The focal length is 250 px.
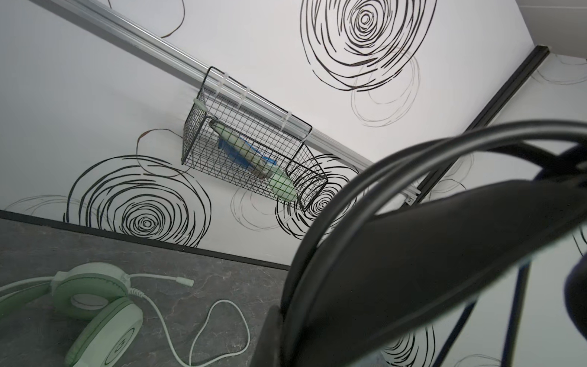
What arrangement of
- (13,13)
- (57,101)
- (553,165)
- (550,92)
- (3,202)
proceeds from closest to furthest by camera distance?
1. (553,165)
2. (13,13)
3. (57,101)
4. (3,202)
5. (550,92)

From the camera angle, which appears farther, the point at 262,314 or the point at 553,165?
the point at 262,314

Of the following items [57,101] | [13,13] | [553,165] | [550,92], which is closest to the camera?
[553,165]

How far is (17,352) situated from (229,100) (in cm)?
48.9

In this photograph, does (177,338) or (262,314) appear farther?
(262,314)

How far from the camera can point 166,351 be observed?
46.6 centimetres

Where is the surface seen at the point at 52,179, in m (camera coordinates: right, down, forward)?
(-0.507, -0.009, 0.515)

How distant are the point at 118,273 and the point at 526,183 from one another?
52.8 centimetres

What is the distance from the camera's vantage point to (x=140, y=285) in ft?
1.739

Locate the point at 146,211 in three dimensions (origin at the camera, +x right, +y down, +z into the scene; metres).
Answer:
(-0.368, 0.064, 0.622)

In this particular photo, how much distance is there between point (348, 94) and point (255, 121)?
24.3cm

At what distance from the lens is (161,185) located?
0.603m

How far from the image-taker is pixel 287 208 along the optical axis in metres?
0.767

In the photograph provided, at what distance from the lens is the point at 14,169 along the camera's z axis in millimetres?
483

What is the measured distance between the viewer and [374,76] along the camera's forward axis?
2.005ft

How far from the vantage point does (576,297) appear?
12.9 centimetres

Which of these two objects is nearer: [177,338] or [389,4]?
[177,338]

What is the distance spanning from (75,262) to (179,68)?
1.341ft

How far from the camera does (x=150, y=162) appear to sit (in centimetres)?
56.8

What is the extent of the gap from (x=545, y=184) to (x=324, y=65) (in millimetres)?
549

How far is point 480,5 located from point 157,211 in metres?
0.926

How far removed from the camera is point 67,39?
0.410 m

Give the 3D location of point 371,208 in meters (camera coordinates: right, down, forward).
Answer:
(0.023, 0.007, 0.073)
